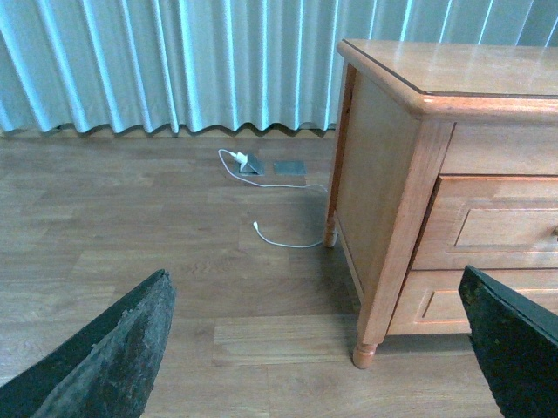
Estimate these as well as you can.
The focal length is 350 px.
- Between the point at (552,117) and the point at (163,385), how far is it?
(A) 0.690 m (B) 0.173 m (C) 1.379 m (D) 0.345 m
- (A)
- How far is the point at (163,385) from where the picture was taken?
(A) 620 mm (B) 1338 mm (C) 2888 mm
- (A)
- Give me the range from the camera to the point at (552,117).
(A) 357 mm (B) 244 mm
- (A)
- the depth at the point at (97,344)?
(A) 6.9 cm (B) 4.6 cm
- (A)
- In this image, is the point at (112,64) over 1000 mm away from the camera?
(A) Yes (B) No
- (A)
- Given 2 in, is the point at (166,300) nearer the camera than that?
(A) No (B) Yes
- (A)
